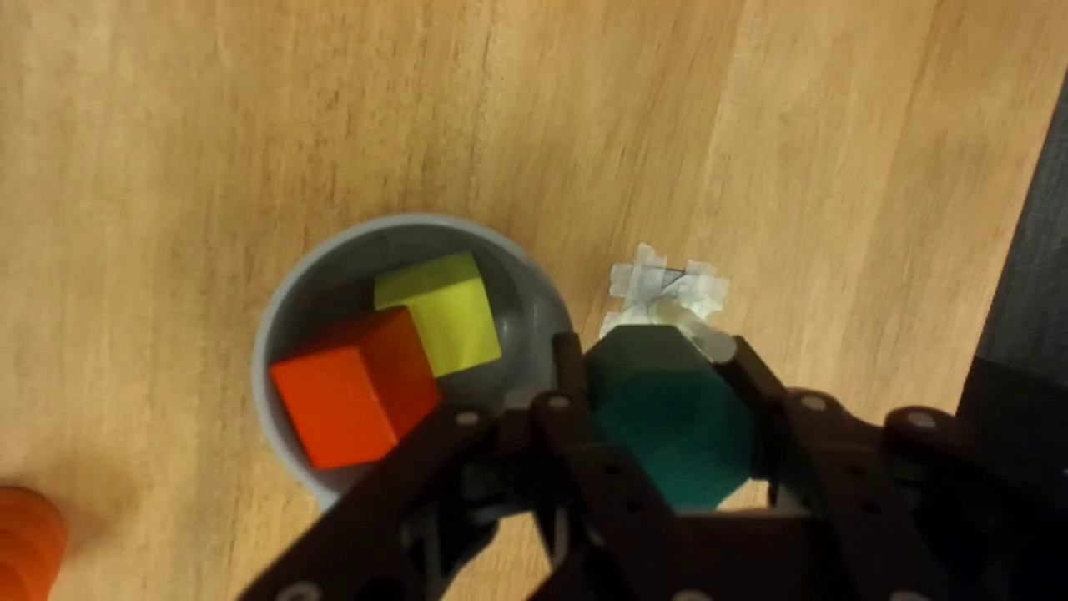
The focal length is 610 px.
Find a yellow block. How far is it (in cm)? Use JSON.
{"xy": [457, 325], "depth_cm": 18.7}
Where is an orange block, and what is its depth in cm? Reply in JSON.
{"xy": [337, 408], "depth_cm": 15.0}
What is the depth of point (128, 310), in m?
0.202
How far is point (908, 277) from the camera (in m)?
0.254
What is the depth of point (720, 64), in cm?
22.1
